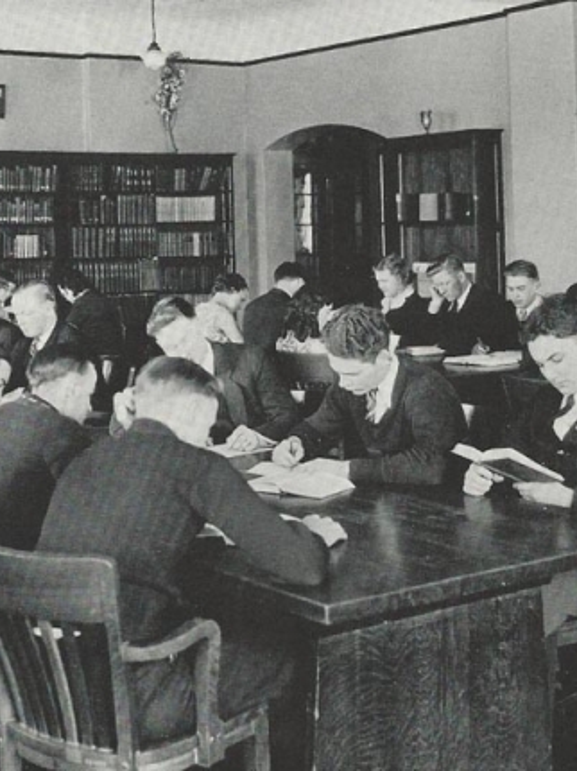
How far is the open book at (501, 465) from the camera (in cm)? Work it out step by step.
Opposite edges: (461, 443), (552, 482)
Physical span: about 26.8 cm
Apparent span = sqrt((552 - 461)^2 + (482 - 443)^2) = 99 px
Focal length: about 1260 px
Depth = focal length * physical span / apparent span = 1260 * 26.8 / 99 = 341.1 cm
